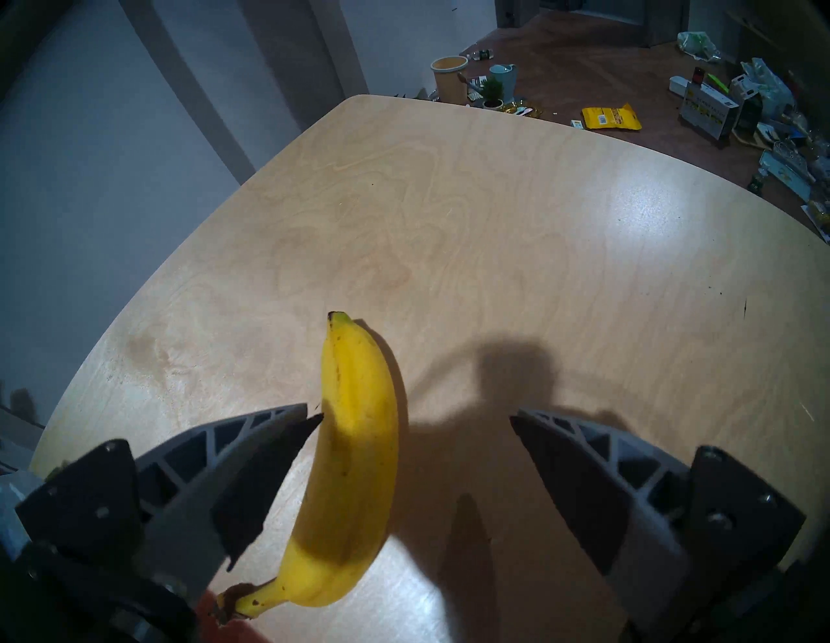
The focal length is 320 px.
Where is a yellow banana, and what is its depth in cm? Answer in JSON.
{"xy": [355, 472], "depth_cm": 11.6}
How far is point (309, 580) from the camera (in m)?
0.10
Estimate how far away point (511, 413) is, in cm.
14.6
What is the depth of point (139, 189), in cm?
85.9
